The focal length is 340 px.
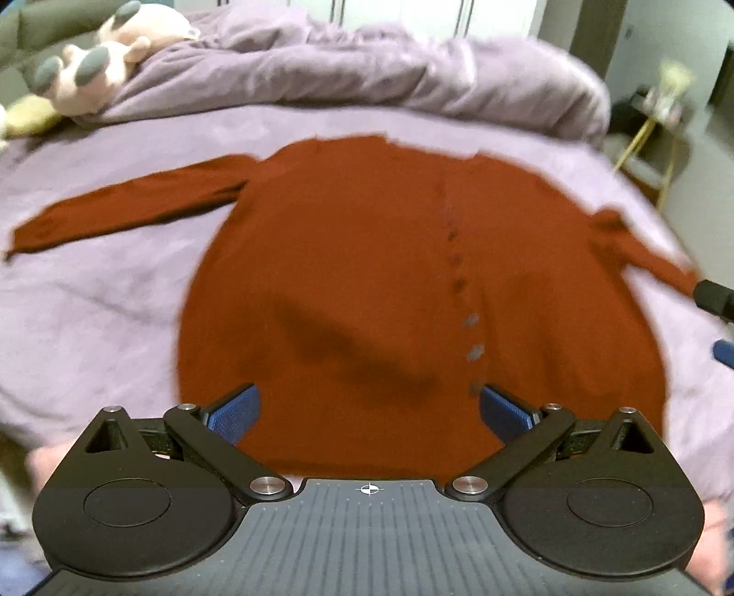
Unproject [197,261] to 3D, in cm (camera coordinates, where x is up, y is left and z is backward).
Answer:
(4.2, 16.9, -31.0)

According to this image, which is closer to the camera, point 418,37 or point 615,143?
point 418,37

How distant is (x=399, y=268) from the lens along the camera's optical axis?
30.7 cm

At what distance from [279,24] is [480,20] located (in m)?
1.629

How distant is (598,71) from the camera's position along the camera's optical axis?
2091 millimetres

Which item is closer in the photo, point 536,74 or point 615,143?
point 536,74

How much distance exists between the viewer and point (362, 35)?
33.94 inches

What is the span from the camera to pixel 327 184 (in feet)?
1.303

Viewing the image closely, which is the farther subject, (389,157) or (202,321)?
(389,157)

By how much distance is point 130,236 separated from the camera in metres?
0.323

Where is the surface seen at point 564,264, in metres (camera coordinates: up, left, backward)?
(0.045, -0.226, -0.349)

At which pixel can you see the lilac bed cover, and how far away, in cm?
(92,321), 25.1 cm

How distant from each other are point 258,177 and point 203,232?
10.4 cm

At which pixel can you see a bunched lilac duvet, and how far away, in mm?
(367,69), 608 mm

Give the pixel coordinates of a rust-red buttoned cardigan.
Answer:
[367,257]

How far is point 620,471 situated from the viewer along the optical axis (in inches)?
2.12

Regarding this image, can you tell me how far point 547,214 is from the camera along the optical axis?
0.427 m

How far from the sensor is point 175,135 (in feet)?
1.712

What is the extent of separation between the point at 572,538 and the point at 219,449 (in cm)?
7.8

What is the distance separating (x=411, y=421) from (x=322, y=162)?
1.172ft
